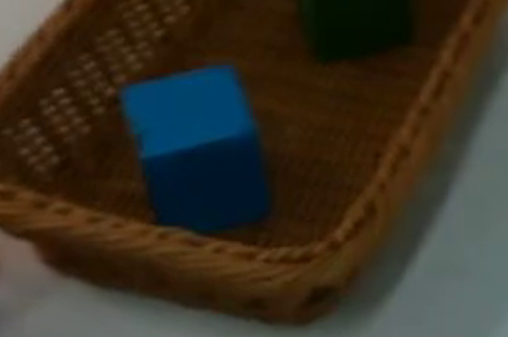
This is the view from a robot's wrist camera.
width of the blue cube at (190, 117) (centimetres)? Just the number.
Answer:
4.9
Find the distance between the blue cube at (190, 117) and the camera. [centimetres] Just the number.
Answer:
49.0
